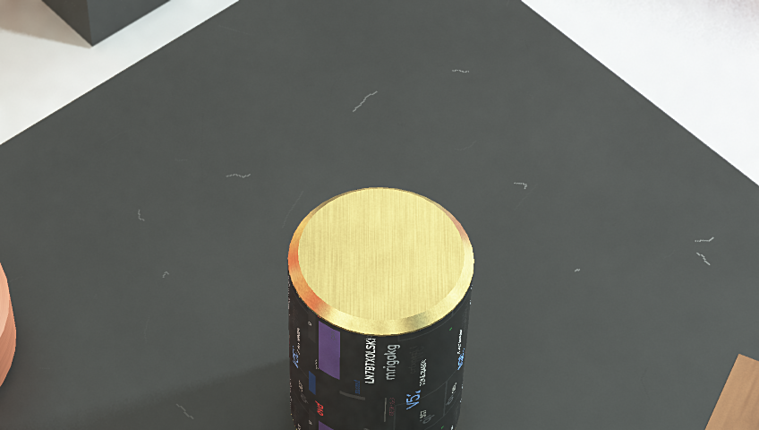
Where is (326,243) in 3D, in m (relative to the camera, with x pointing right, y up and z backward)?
(-0.021, -0.011, -0.844)

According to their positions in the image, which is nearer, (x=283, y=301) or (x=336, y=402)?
(x=336, y=402)

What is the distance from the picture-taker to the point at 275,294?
965 millimetres

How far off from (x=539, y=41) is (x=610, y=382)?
8.15 inches

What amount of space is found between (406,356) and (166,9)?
4.793 ft

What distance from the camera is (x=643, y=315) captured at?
0.96 m

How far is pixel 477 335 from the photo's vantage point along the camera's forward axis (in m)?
0.95

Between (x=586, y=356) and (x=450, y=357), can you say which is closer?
(x=450, y=357)

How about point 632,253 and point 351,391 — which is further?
point 632,253

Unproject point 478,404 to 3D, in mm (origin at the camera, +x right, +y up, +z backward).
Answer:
(43, -83, -930)

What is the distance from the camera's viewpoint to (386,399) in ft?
2.81

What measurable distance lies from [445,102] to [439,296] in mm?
228

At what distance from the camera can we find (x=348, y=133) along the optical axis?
3.368 ft

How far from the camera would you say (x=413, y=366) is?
2.767ft

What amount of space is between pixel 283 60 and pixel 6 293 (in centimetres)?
20.8

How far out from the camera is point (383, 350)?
2.724ft

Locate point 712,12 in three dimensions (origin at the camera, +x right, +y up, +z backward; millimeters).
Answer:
(355, 215, -2267)

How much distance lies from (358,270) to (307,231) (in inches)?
1.11

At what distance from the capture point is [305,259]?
83.9 cm

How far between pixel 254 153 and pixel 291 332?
170 millimetres

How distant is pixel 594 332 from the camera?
3.135ft
